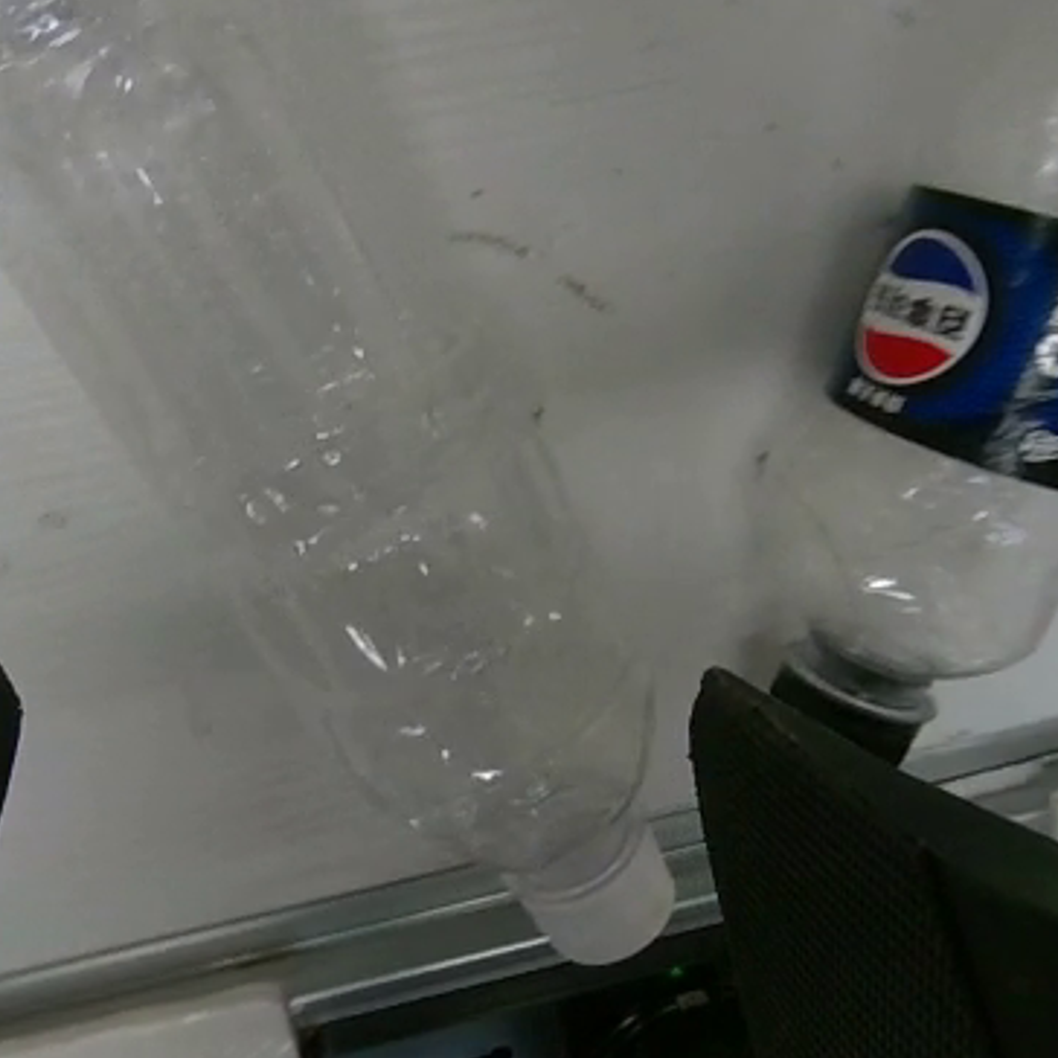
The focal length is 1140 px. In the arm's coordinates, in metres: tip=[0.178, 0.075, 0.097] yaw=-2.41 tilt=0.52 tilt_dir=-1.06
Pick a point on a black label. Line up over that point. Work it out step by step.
Black label: at (1027, 341)
Where the gripper would land: (313, 486)
Error right in the image ~ 0.113 m
Error up in the image ~ 0.038 m
Image right, in the arm's axes = (cos(yaw), sin(yaw)) = (cos(-2.41), sin(-2.41)) = (-0.744, -0.668)
Image up, in the arm's axes = (-sin(yaw), cos(yaw)) = (0.668, -0.744)
Move = error right * image right + error up * image up = 0.113 * (-0.744, -0.668) + 0.038 * (0.668, -0.744) = (-0.059, -0.104) m
Goal = tip + move = (0.178, 0.075) + (-0.059, -0.104) = (0.119, -0.029) m
Length of the move = sqrt((-0.059)**2 + (-0.104)**2) = 0.120 m
Already lined up (within 0.02 m)? 0.120 >= 0.02, so no
